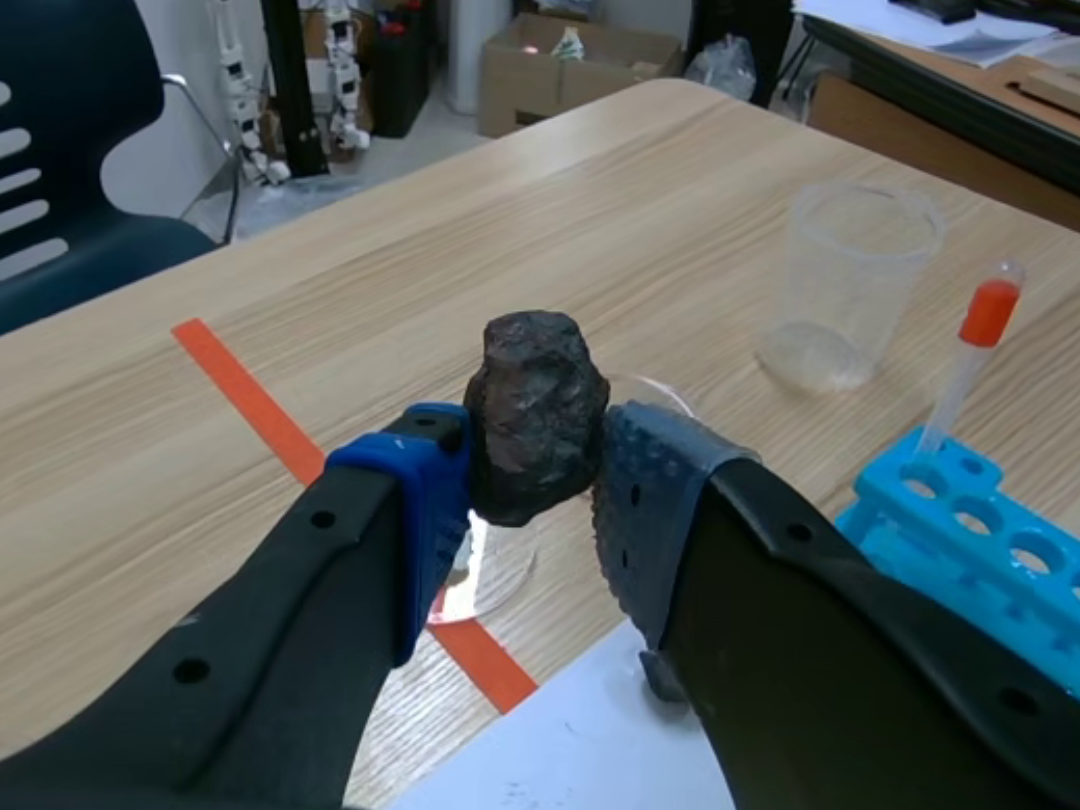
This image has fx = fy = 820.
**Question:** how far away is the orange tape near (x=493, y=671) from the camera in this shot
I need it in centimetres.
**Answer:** 34.3 centimetres

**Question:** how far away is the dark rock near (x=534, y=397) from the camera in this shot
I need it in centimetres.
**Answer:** 13.9 centimetres

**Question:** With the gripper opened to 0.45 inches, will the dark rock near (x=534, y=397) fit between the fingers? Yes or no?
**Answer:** no

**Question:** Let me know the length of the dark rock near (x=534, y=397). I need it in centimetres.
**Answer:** 3.8 centimetres

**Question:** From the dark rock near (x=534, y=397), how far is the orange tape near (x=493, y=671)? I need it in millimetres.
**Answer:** 231 millimetres

